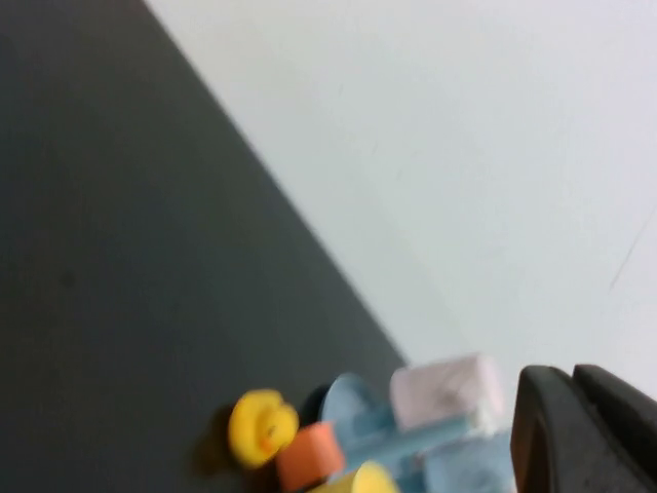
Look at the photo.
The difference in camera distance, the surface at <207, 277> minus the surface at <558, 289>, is -29.3 cm.
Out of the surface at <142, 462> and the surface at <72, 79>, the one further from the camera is the surface at <72, 79>.
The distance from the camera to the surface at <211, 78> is 67.9 cm.
